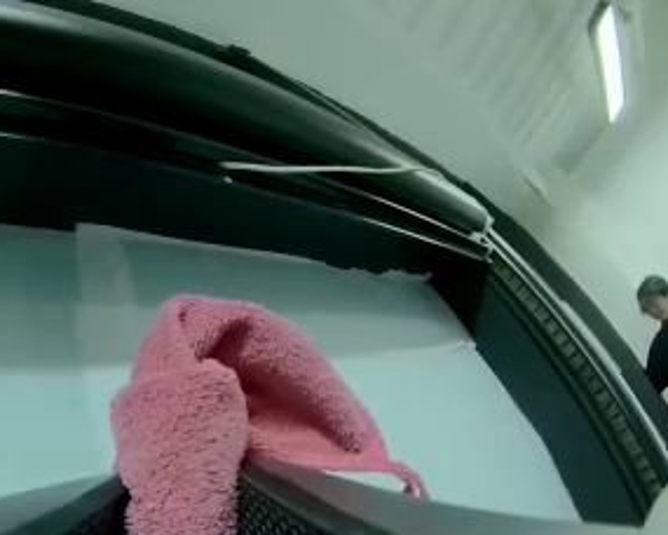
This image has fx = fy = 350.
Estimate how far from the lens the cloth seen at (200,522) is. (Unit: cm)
Depth: 7.1 cm.
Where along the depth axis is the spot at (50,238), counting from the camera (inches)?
5.8 in, roughly.
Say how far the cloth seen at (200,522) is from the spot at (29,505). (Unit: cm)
That's roughly 4.2 cm.
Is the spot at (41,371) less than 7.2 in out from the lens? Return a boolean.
true
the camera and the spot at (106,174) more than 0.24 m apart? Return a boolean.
false
